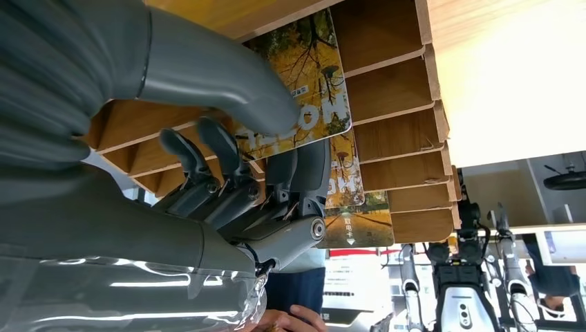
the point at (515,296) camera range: 1.66 meters
